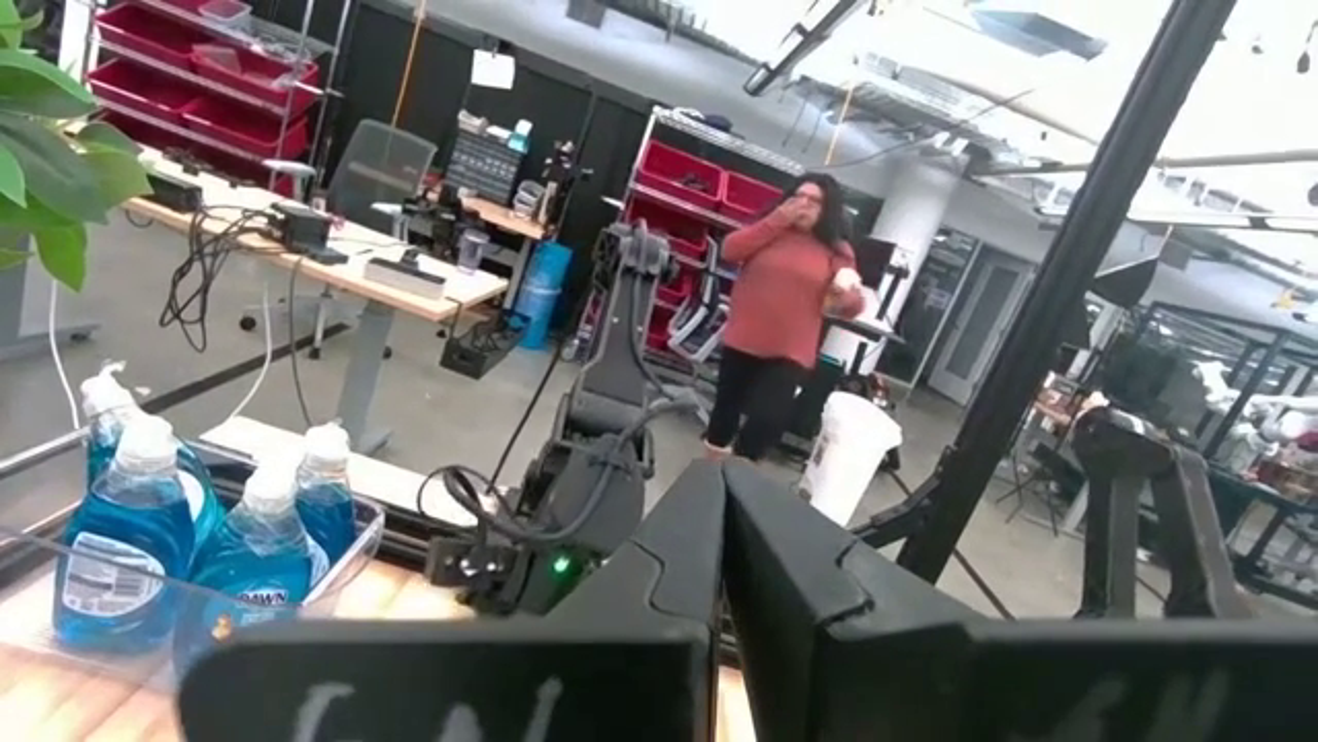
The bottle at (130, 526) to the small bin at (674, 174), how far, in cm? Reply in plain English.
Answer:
As the crow flies, the bottle at (130, 526) to the small bin at (674, 174) is 414.9 cm.
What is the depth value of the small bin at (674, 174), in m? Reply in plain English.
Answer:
Along the camera's viewing axis, the small bin at (674, 174) is 4.314 m out.
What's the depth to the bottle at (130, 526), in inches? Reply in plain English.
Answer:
Relative to the camera, the bottle at (130, 526) sits at a depth of 17.1 in.
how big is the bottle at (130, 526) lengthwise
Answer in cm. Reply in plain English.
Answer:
The estimate for the length of the bottle at (130, 526) is 16.5 cm.
